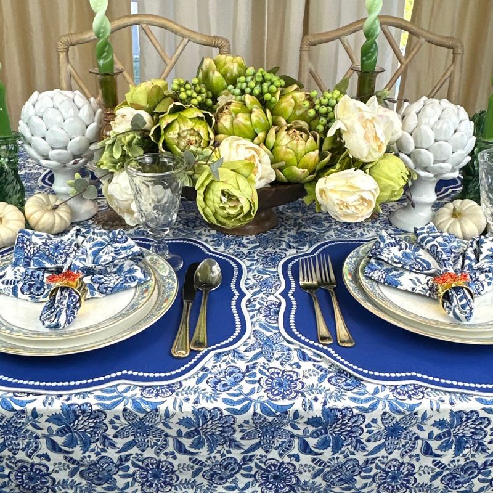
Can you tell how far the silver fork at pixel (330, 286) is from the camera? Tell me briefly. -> The silver fork at pixel (330, 286) sits about 4.5 feet away.
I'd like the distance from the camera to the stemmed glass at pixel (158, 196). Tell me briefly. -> Close to 4.4 feet.
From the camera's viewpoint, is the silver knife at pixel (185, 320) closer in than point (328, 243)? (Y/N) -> Y.
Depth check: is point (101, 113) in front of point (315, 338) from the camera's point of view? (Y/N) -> N.
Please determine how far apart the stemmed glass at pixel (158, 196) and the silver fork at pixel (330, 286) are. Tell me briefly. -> Estimated: 1.0 feet.
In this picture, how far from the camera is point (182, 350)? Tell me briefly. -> Point (182, 350) sits about 4.0 feet away.
